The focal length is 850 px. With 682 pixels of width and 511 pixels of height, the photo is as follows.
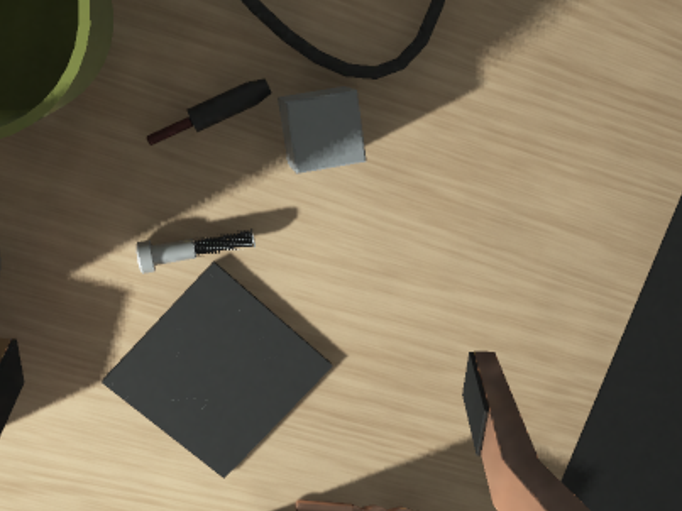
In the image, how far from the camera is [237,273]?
0.336m

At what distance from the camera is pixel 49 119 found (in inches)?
12.12

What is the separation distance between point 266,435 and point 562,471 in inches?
5.34

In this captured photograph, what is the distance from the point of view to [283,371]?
0.346m

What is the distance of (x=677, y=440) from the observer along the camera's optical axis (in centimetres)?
39.4

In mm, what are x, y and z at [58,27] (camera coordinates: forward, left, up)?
(297, 101, 81)

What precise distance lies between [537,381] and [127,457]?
6.97 inches

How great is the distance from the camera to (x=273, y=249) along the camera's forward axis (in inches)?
13.23

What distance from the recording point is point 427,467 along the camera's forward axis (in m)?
0.373

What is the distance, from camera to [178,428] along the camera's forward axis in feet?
1.126

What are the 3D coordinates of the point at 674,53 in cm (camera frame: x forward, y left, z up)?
(34.7, -13.4, 8.1)

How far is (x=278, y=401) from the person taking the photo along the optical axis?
348 millimetres
